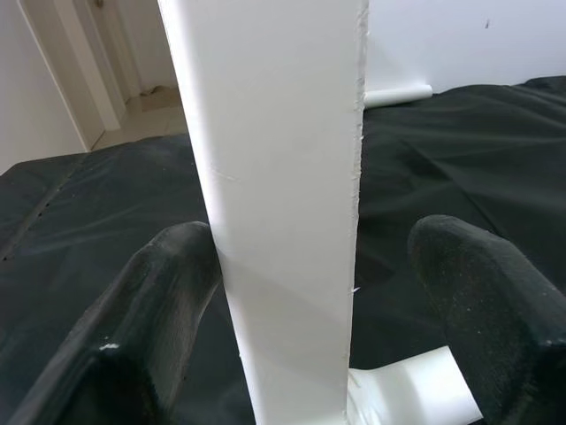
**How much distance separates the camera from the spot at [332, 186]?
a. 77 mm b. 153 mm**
a

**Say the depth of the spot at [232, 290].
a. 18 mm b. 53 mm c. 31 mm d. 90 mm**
d

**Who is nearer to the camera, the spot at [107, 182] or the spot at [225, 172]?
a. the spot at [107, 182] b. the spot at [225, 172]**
b

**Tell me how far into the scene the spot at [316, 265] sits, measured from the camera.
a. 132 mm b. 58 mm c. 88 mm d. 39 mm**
c

